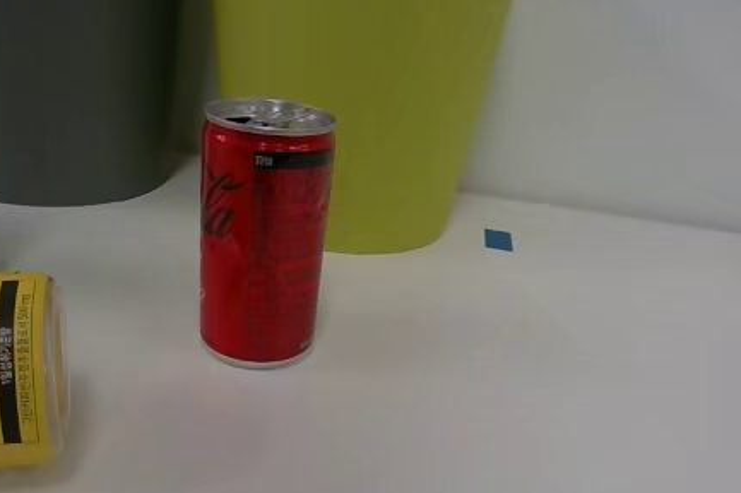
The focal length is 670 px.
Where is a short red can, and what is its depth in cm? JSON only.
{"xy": [267, 235], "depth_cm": 26.2}
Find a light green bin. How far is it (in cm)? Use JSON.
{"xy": [368, 7], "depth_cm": 34.1}
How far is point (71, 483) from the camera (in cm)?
22.4
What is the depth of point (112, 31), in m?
0.395
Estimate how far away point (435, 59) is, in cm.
36.4
